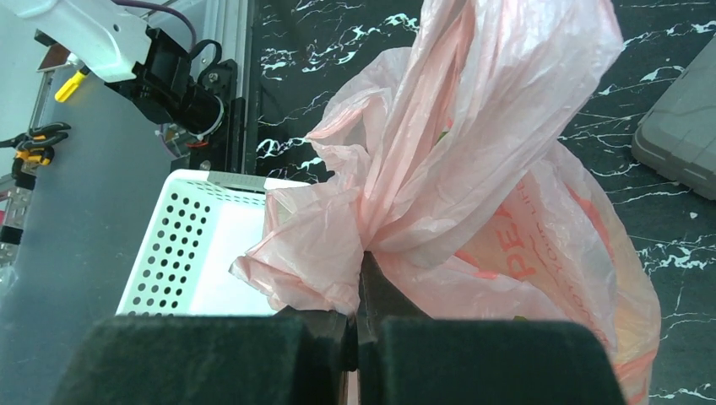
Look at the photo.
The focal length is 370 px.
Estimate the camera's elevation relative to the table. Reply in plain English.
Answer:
It's 34.0 centimetres up.
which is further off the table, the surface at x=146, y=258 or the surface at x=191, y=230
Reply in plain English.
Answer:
The surface at x=146, y=258 is higher.
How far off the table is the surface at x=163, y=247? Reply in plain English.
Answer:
Its height is 6.2 centimetres.
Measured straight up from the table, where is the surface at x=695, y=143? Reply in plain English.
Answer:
Its height is 4.9 centimetres.
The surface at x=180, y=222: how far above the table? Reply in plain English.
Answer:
It's 5.2 centimetres up.
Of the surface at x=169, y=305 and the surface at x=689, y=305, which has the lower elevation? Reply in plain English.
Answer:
It's the surface at x=689, y=305.
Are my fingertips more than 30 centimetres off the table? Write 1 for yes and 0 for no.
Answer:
0
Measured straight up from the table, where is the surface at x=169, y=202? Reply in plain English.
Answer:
It's 7.3 centimetres up.
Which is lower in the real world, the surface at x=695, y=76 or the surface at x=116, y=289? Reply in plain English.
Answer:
It's the surface at x=116, y=289.
